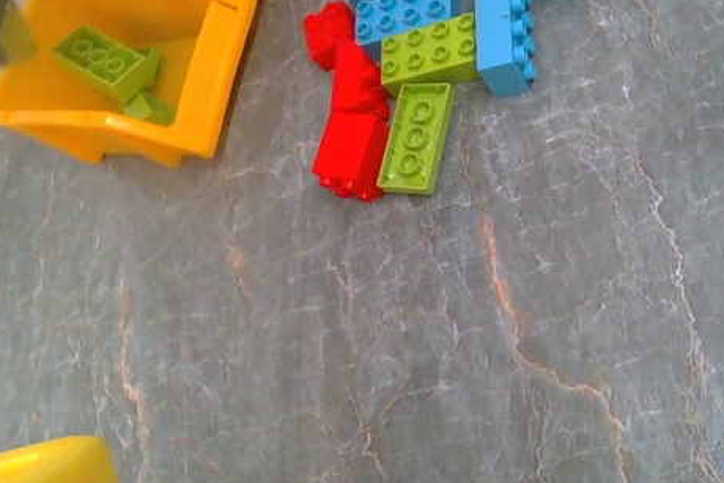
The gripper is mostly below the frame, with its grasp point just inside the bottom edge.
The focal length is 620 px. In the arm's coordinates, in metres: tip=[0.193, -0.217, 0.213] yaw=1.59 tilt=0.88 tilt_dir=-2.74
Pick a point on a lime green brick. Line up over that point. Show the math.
Lime green brick: at (417, 132)
Spot straight below the gripper: (618, 460)
Offset right in the picture: about -0.089 m
Offset up in the picture: about 0.176 m
Picture right, in the arm's axes = (cos(yaw), sin(yaw)) = (cos(1.59), sin(1.59)) = (-0.019, 1.000)
Picture up, in the arm's axes = (-sin(yaw), cos(yaw)) = (-1.000, -0.019)
Move = offset right * picture right + offset up * picture up = -0.089 * (-0.019, 1.000) + 0.176 * (-1.000, -0.019) = (-0.174, -0.092) m
New position = tip + move = (0.193, -0.217) + (-0.174, -0.092) = (0.019, -0.309) m
Distance to move = sqrt((-0.174)^2 + (-0.092)^2) = 0.197 m
Lined up before the move (within 0.02 m)? 0.197 >= 0.02, so no
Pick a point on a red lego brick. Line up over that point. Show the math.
Red lego brick: at (328, 27)
Spot straight below the gripper: (618, 460)
Offset right in the picture: about -0.144 m
Offset up in the picture: about 0.259 m
Picture right, in the arm's axes = (cos(yaw), sin(yaw)) = (cos(1.59), sin(1.59)) = (-0.019, 1.000)
Picture up, in the arm's axes = (-sin(yaw), cos(yaw)) = (-1.000, -0.019)
Move = offset right * picture right + offset up * picture up = -0.144 * (-0.019, 1.000) + 0.259 * (-1.000, -0.019) = (-0.256, -0.149) m
New position = tip + move = (0.193, -0.217) + (-0.256, -0.149) = (-0.063, -0.366) m
Distance to move = sqrt((-0.256)^2 + (-0.149)^2) = 0.296 m
Lined up before the move (within 0.02 m)? 0.296 >= 0.02, so no
